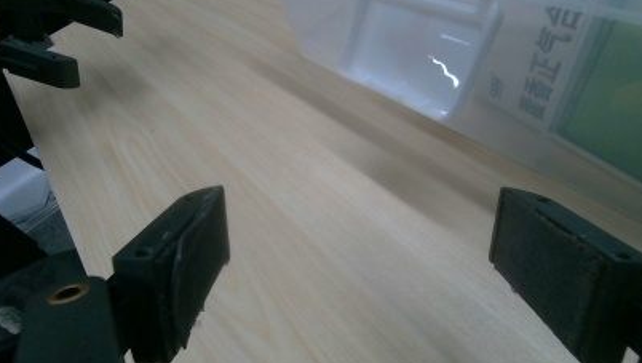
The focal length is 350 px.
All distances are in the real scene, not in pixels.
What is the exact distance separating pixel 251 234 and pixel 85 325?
0.14 metres

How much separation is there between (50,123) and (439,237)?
0.35 m

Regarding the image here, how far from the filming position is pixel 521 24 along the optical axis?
5.86 inches

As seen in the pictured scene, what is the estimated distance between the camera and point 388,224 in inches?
7.02

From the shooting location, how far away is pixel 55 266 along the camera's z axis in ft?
1.09

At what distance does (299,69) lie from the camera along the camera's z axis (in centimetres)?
27.8

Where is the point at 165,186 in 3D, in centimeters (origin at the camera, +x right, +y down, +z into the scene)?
(-10.6, 0.3, 23.8)

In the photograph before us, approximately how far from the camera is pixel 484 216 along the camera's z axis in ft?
0.55

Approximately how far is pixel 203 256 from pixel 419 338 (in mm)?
104

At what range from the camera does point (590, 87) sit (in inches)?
5.67

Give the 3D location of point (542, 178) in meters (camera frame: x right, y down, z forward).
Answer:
(0.111, -0.002, 0.171)

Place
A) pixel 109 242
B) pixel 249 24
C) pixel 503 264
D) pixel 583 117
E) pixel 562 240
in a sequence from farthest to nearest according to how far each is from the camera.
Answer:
1. pixel 249 24
2. pixel 109 242
3. pixel 583 117
4. pixel 503 264
5. pixel 562 240

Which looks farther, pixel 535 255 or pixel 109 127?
pixel 109 127

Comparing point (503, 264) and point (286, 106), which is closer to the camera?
point (503, 264)

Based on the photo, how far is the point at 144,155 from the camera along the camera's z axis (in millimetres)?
263

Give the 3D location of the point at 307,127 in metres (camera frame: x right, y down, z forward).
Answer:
(-0.009, -0.037, 0.236)

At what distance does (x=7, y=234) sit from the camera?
1.371 feet

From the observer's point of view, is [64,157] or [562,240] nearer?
[562,240]

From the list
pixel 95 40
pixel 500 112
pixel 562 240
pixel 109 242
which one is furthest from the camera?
pixel 95 40

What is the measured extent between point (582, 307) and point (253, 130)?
21.6 centimetres

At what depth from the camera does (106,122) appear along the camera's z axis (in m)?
0.30

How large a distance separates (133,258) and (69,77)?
0.24 m

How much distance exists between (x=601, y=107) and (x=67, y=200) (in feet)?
1.07
